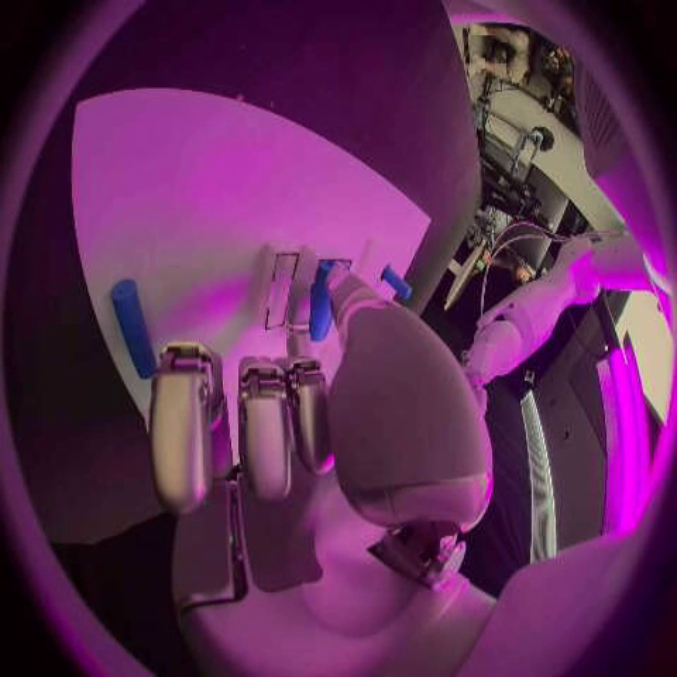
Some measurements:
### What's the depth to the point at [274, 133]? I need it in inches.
3.1 inches from the camera.

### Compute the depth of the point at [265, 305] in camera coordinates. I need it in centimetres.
It's 15.0 centimetres away.

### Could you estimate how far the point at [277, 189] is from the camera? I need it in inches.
Roughly 4.0 inches.

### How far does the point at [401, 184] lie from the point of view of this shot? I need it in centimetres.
Somewhere near 17.8 centimetres.

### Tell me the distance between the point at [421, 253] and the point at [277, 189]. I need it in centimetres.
Around 31.4 centimetres, point to point.

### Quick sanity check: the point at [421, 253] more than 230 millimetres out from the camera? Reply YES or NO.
YES.

